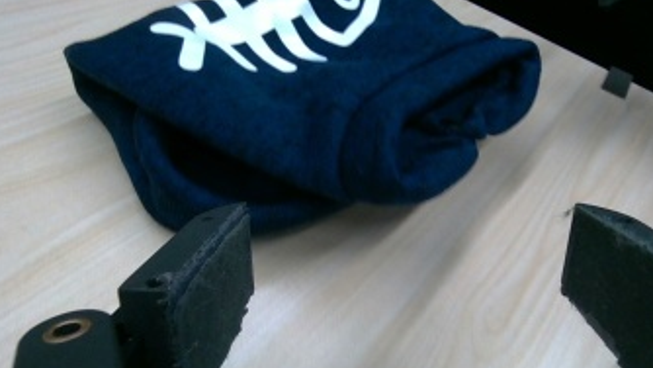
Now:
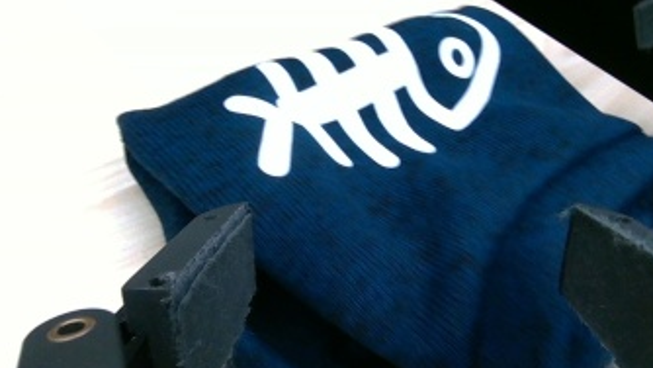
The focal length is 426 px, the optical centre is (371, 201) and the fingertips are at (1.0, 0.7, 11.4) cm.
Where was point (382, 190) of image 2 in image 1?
[281, 84]
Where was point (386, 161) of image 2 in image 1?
[285, 68]
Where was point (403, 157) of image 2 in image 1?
[300, 65]
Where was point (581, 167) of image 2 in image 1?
[439, 58]
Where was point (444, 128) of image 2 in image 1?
[335, 46]
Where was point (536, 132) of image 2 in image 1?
[405, 37]
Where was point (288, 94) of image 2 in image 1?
[203, 25]
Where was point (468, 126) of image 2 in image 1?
[353, 42]
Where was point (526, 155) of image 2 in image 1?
[396, 54]
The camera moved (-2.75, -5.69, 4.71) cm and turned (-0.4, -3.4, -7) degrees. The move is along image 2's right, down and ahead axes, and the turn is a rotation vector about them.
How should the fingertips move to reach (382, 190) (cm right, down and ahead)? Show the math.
Match in image 1: (281, 84)
Lens distortion: small
With the camera's turn undone = (281, 84) rotated by (0.4, 3.4, 7) degrees = (322, 73)
Shift in y = 73 - 190 = -117 px
Pixels from centre = 73 - 201 = -128 px
Depth = (focal length × move down - pixels from centre × move ahead) / shift = (426 × (-5.69) - (-128) × 4.71) / (-117) = (-2423.94 - (-602.88)) / (-117) = -1821.06 / (-117) = 15.6 cm
Right of the camera = (x - centre x) × depth / focal length = (382 - 371) × 15.6 / 426 = 0.4 cm
Down from the camera = (y - centre y) × depth / focal length = (190 - 201) × 15.6 / 426 = -0.4 cm
Offset = (right, down, depth) - fingertips = (0.4, -0.4, 15.6) - (1.0, 0.7, 11.4) = (-0.6, -1.1, 4.2) cm
If I closed now, would that point be between the fingertips? no
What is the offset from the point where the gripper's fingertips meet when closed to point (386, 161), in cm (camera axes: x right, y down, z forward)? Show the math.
Match in image 1: (285, 68)
Lens distortion: small
With the camera's turn undone = (285, 68) rotated by (0.4, 3.4, 7) degrees = (328, 58)
Shift in y = 58 - 161 = -103 px
Pixels from centre = 58 - 201 = -143 px
Depth = (focal length × move down - pixels from centre × move ahead) / shift = (426 × (-5.69) - (-143) × 4.71) / (-103) = (-2423.94 - (-673.53)) / (-103) = -1750.41 / (-103) = 17.0 cm
Right of the camera = (x - centre x) × depth / focal length = (386 - 371) × 17.0 / 426 = 0.6 cm
Down from the camera = (y - centre y) × depth / focal length = (161 - 201) × 17.0 / 426 = -1.6 cm
Offset = (right, down, depth) - fingertips = (0.6, -1.6, 17.0) - (1.0, 0.7, 11.4) = (-0.4, -2.3, 5.6) cm
If I closed now, would that point be between the fingertips? no
